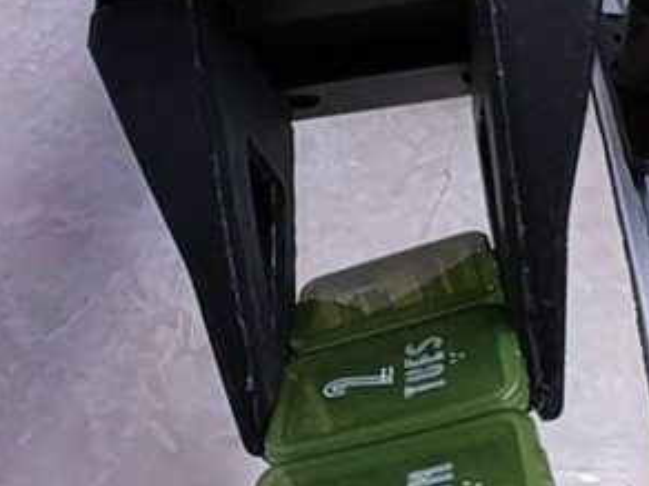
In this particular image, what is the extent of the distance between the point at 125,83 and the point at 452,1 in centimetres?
6.2

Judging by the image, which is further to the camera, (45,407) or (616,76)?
(616,76)

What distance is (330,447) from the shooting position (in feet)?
0.363

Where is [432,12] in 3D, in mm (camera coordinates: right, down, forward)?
(20, -44, 145)

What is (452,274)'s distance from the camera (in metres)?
0.138

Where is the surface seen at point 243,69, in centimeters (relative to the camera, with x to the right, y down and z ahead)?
(-1.5, -3.2, 14.2)

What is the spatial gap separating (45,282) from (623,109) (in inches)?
14.18

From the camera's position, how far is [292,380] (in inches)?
5.03

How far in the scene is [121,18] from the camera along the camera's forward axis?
0.406ft

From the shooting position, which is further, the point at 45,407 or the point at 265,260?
the point at 45,407

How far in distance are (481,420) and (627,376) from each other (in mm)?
260

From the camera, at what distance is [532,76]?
0.370 feet

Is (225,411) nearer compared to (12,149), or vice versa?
(225,411)

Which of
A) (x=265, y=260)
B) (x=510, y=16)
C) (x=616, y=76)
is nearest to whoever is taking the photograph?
(x=510, y=16)

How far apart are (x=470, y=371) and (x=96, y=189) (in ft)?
1.200

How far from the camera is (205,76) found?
0.399 ft

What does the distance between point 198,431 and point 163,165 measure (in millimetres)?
221

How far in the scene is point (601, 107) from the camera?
0.496 m

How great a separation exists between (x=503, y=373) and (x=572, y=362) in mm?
251

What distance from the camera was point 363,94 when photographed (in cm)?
17.0

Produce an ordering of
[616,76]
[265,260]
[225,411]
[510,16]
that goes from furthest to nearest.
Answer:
1. [616,76]
2. [225,411]
3. [265,260]
4. [510,16]

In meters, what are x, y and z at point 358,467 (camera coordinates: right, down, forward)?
(0.004, 0.031, 0.105)

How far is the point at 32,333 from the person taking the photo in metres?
0.362
